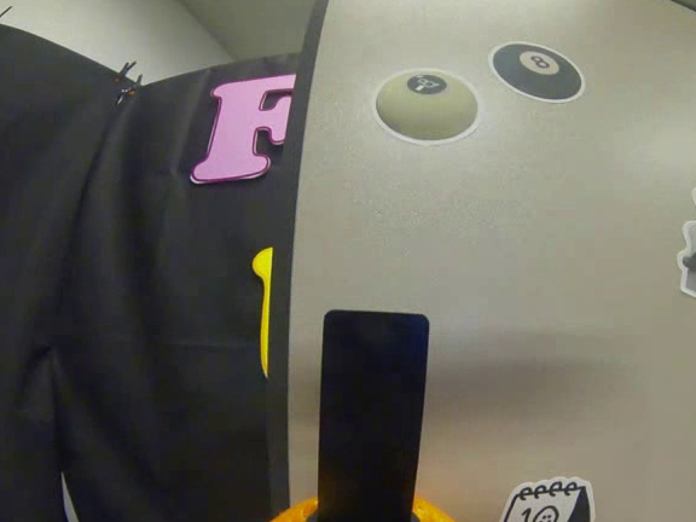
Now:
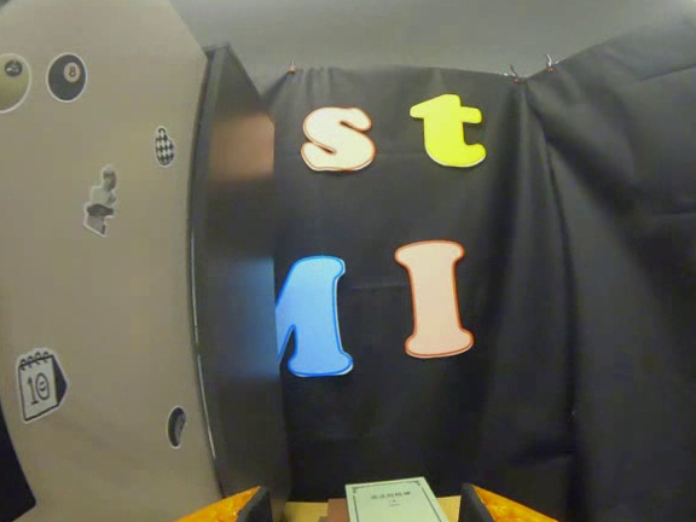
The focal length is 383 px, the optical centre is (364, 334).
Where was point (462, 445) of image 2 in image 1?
hidden
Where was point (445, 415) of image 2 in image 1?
hidden
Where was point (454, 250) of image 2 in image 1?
hidden
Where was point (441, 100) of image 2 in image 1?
hidden
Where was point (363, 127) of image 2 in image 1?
hidden
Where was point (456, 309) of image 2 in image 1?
hidden
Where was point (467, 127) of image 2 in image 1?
hidden
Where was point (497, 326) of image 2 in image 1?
hidden
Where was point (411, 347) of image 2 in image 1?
hidden
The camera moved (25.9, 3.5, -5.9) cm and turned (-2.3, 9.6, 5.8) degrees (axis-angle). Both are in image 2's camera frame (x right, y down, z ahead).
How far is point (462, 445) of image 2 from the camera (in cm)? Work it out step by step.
In image 1: hidden, so can't triangulate
Depth by eye ~ 89.5 cm
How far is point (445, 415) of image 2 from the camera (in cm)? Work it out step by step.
In image 1: hidden, so can't triangulate
Depth by eye ~ 89.2 cm
